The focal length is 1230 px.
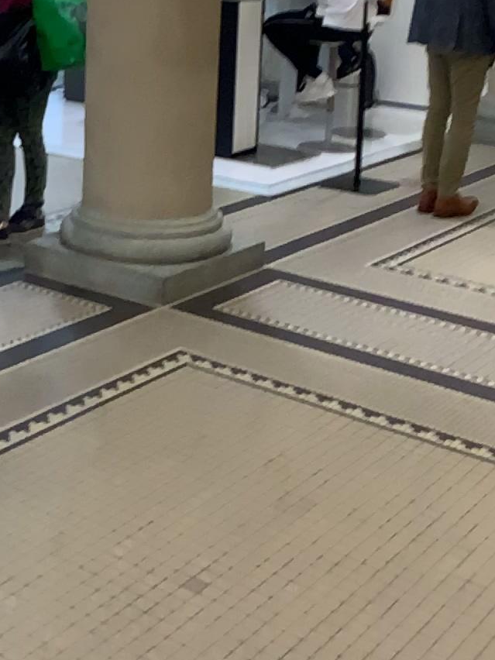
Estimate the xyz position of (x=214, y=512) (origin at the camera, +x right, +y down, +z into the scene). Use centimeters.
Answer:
(-8, 45, 316)

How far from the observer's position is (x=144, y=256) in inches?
187

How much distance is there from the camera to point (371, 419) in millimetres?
3772

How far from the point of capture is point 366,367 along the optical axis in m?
4.16

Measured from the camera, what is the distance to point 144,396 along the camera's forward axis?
3819 millimetres

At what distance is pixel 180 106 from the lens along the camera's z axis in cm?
468

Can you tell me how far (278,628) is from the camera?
2707mm

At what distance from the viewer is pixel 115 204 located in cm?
478

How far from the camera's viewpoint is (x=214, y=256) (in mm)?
4916

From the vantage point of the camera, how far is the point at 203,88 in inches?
186
